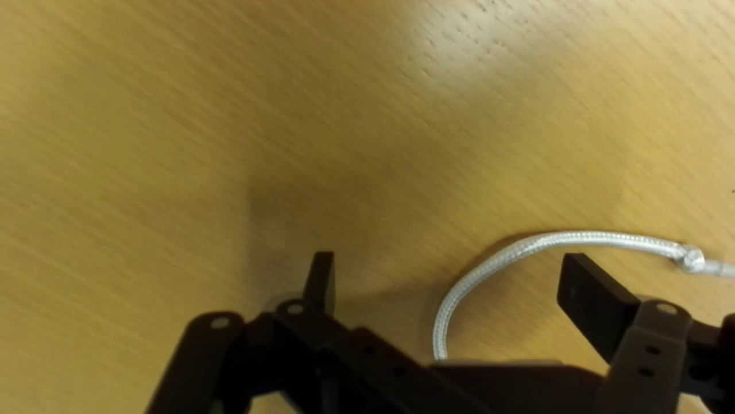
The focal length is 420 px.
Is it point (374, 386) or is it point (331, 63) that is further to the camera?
point (331, 63)

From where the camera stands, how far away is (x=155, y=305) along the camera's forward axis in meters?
0.188

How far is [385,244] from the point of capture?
18.4 cm

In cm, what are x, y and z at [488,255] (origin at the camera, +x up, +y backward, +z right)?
(-2.0, -18.8, 5.3)

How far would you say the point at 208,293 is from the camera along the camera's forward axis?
18.7cm

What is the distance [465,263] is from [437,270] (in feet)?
0.042

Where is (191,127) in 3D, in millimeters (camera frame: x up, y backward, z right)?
(33, -168, -71)

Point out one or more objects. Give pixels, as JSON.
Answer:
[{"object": "white braided rope", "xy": [534, 244]}]

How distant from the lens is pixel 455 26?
0.162 meters

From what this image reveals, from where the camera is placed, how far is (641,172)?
0.591 feet

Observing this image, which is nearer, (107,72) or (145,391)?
(107,72)

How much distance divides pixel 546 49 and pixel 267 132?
0.377ft

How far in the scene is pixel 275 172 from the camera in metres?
0.174

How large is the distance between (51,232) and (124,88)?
7.0cm

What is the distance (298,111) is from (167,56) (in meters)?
0.053

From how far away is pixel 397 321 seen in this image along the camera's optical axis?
19.4 centimetres

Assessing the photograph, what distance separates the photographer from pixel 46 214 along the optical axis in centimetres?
17.5

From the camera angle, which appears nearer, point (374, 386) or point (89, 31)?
point (374, 386)
